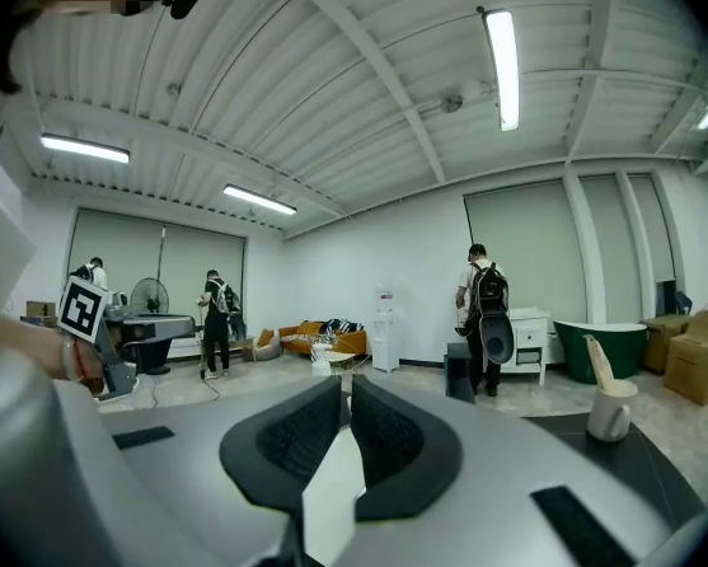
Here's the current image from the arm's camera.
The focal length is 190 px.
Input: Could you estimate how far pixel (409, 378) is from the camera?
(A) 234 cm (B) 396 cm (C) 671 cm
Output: A
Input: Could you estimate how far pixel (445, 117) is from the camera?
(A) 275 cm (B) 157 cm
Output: B
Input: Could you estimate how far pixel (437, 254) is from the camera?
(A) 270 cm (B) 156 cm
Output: A
